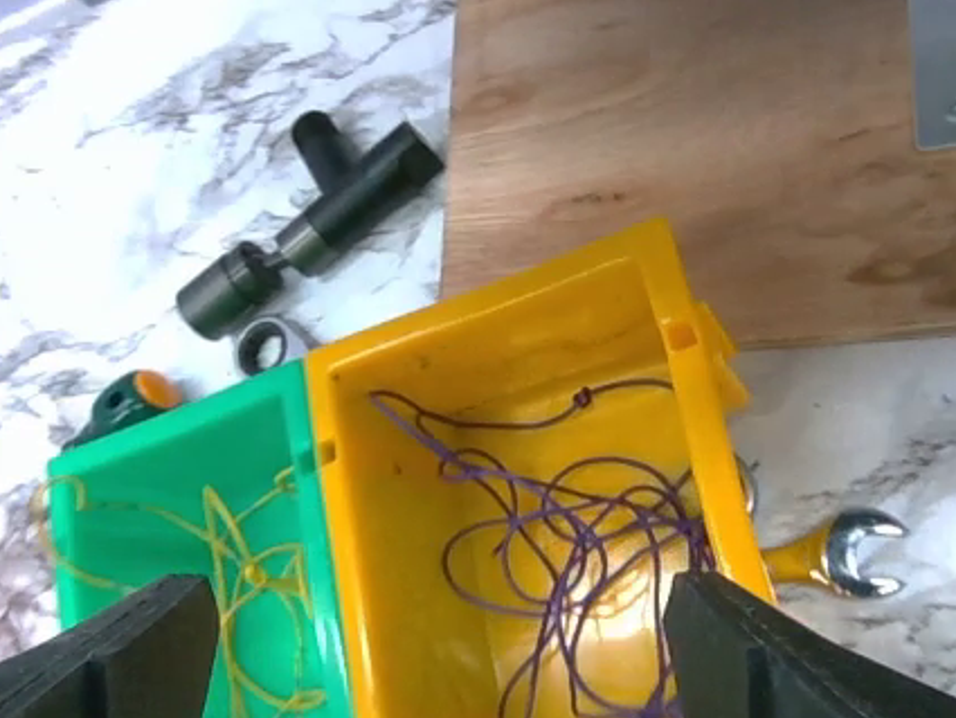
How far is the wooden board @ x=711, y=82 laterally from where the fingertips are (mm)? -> Close to 93 millimetres to the right.
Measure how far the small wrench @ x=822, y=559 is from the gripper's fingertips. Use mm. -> 183 millimetres, roughly.
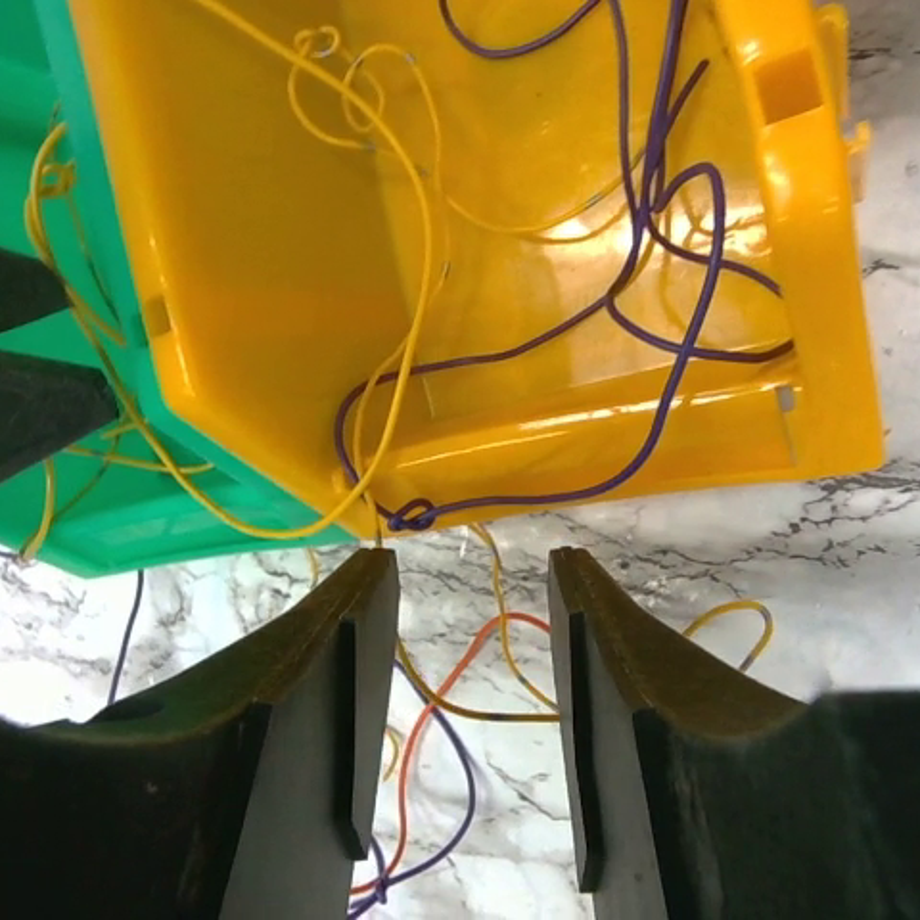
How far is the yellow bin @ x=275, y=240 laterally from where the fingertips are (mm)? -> Close to 42 millimetres to the left.
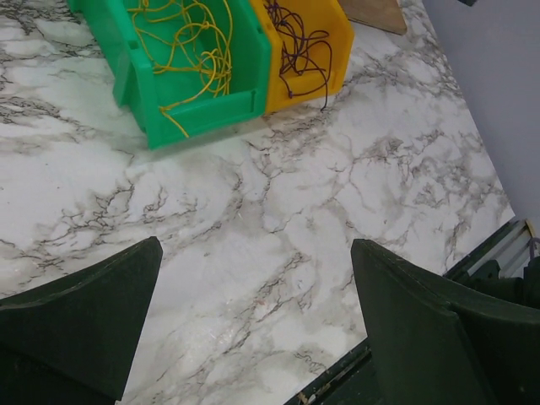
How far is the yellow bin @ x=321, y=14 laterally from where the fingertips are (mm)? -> Close to 61 millimetres to the right.
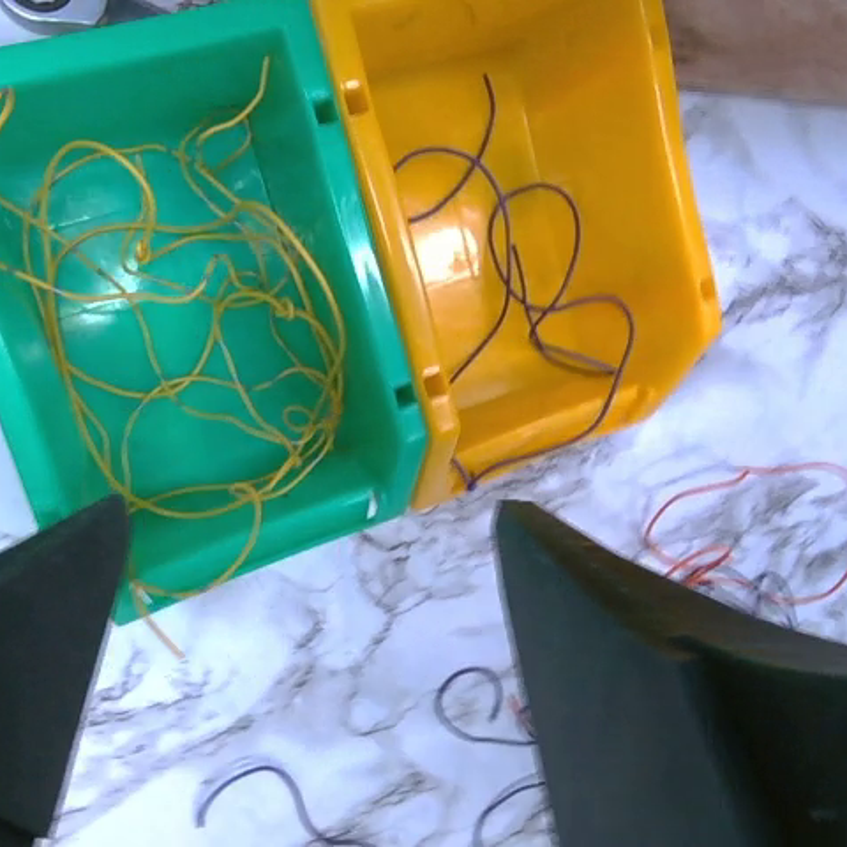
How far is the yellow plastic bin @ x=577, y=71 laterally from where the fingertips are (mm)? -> Close to 95 millimetres to the right.
